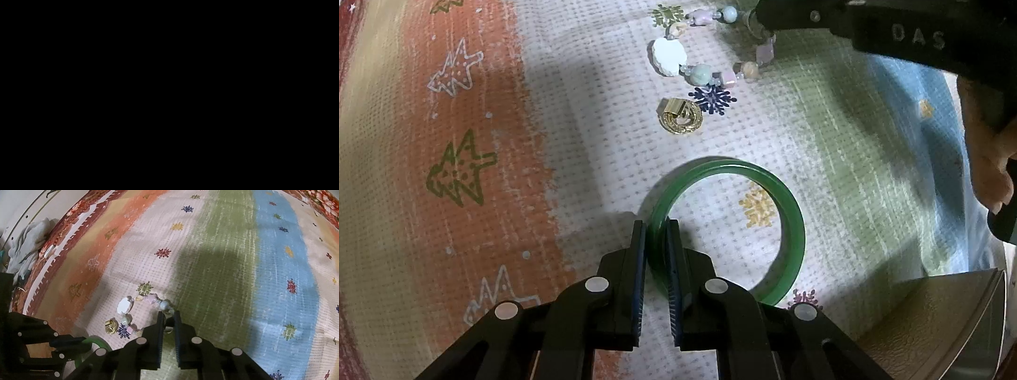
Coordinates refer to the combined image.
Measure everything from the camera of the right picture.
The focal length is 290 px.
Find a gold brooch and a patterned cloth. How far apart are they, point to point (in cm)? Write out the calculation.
Gold brooch: at (680, 119), depth ≈ 13.7 cm
Patterned cloth: at (507, 86), depth ≈ 13.5 cm
Gap in the image plane ≈ 9.2 cm
Depth gap = 13.7 − 13.5 = 0.2 cm
Distance = √(gap in the image plane² + depth gap²) = √(9.2² + 0.2²) = 9.2 cm
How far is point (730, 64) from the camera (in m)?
0.149
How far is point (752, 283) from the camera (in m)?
0.118
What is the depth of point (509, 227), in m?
0.115
